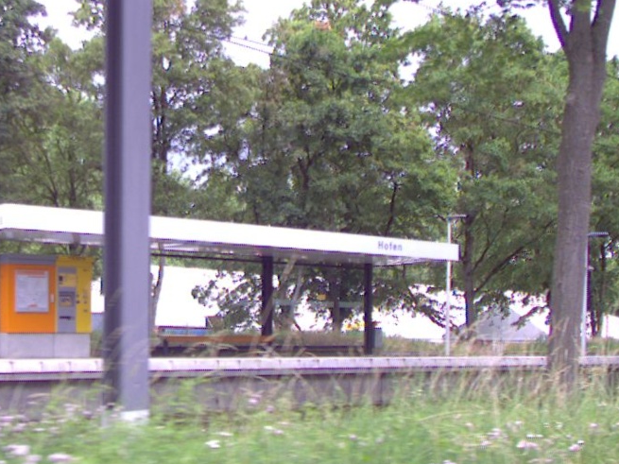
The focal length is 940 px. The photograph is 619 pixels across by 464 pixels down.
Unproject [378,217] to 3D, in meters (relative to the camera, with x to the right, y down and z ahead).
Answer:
(2.09, -0.38, 31.59)

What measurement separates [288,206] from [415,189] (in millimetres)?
5557

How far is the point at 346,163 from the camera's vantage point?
2797 centimetres

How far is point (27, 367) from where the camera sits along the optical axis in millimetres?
16110

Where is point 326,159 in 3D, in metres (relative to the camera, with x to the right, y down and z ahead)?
(0.41, -2.22, 31.45)

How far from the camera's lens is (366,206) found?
32.2 m

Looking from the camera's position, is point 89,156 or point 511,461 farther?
point 89,156

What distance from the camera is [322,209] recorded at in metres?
27.8

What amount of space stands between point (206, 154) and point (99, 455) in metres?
26.2

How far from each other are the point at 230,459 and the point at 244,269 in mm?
26647

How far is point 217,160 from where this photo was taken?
30.4m

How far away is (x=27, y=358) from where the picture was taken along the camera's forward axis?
1613cm

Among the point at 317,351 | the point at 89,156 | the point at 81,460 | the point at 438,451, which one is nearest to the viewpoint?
the point at 81,460

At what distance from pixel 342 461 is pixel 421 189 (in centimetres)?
2546

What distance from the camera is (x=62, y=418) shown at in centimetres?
494

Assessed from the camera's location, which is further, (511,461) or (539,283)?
(539,283)

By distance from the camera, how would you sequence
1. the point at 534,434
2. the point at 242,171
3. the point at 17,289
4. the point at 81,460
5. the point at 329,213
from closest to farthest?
the point at 81,460 < the point at 534,434 < the point at 17,289 < the point at 242,171 < the point at 329,213

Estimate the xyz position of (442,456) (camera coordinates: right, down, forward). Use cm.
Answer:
(69, 114, 504)

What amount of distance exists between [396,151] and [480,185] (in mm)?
4339

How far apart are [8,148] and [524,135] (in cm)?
2013

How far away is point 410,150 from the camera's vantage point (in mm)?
30022

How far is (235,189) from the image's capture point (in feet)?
92.9

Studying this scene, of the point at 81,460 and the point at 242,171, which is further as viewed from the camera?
the point at 242,171
